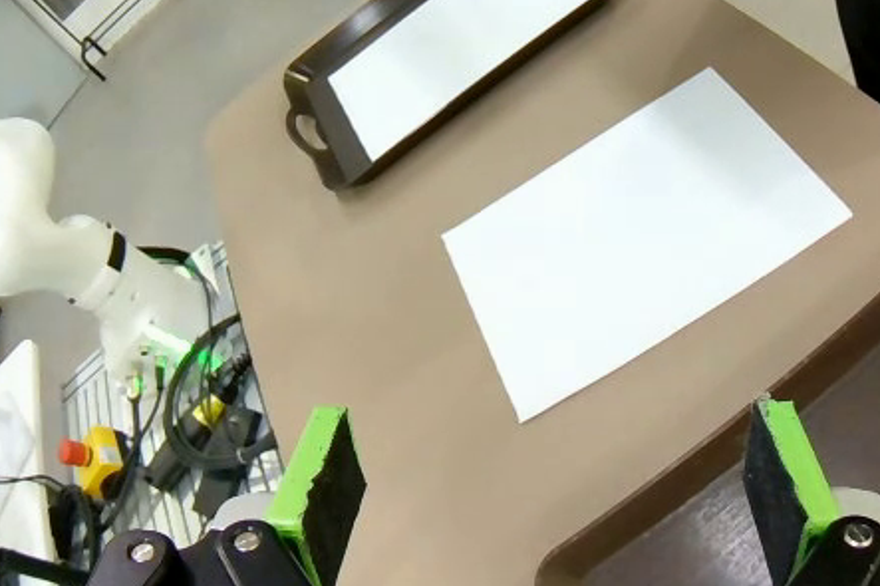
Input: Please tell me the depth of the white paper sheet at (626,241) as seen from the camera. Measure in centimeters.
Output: 58.1
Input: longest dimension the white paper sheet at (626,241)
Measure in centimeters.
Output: 29.5
